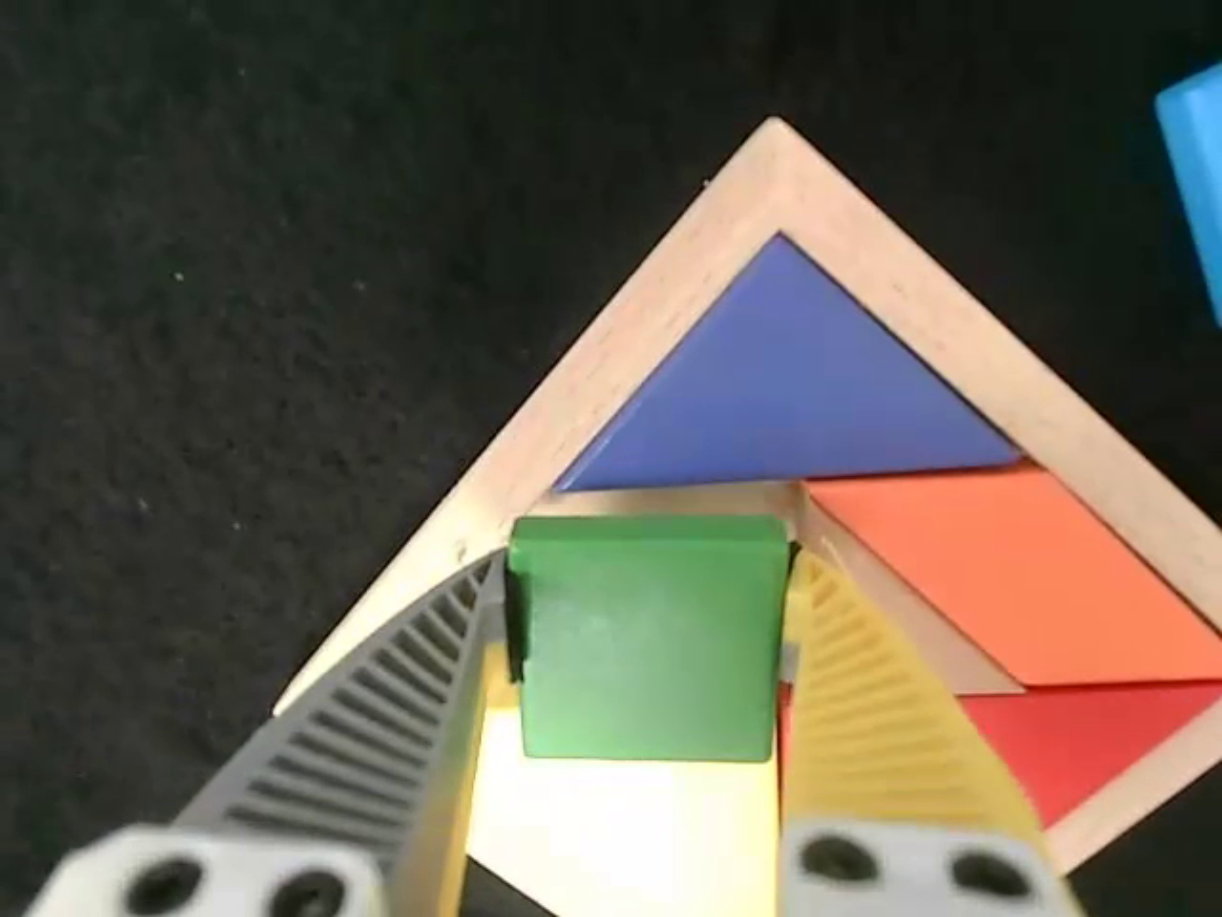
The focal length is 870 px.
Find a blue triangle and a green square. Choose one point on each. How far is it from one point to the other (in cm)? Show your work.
Blue triangle: pixel (787, 383), depth ~ 12.5 cm
Green square: pixel (652, 612), depth ~ 11.9 cm
Offset in the image plane ~ 3.8 cm
Depth offset = 12.5 - 11.9 = 0.6 cm
Straight-line distance = sqrt(offset in the image plane**2 + depth offset**2) = sqrt(3.8**2 + 0.6**2) = 3.8 cm
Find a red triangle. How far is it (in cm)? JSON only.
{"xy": [1066, 740], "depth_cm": 14.0}
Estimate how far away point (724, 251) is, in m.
0.120
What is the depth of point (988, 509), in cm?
12.8
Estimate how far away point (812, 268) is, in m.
0.120
